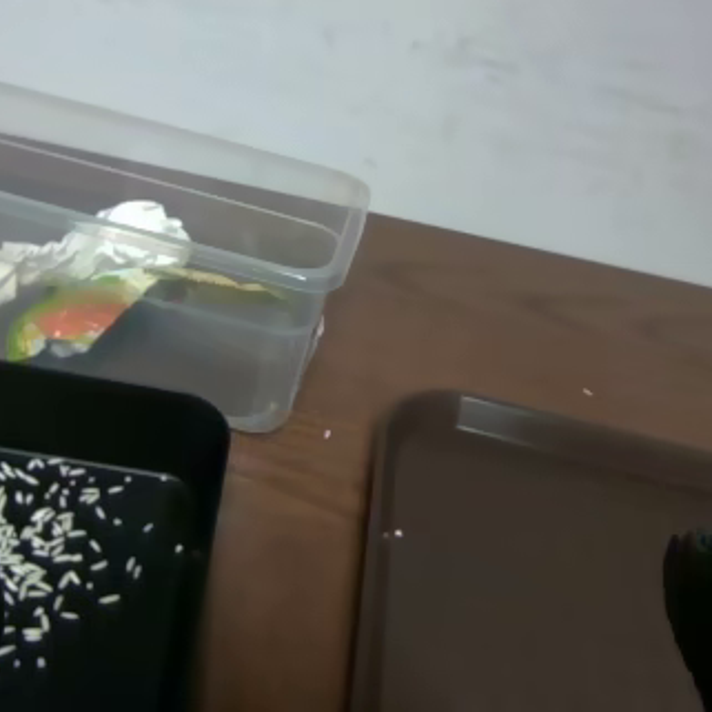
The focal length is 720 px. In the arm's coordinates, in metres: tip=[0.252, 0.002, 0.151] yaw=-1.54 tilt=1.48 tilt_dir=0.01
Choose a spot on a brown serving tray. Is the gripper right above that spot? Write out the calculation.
Brown serving tray: pixel (533, 502)
Going straight down, the gripper lands: below the image
Error right in the image ≈ 0.141 m
Error up in the image ≈ 0.191 m
Image right, in the arm's axes = (cos(yaw), sin(yaw)) = (cos(-1.54), sin(-1.54)) = (0.031, -1.000)
Image up, in the arm's axes = (-sin(yaw), cos(yaw)) = (1.000, 0.031)
Move = error right · image right + error up · image up = 0.141 · (0.031, -1.000) + 0.191 · (1.000, 0.031) = (0.195, -0.135) m
Target = tip + move = (0.252, 0.002) + (0.195, -0.135) = (0.447, -0.133) m
Length of the move = √(0.195² + (-0.135)²) = 0.237 m
Lined up (within 0.02 m)? 0.237 ≥ 0.02, so no
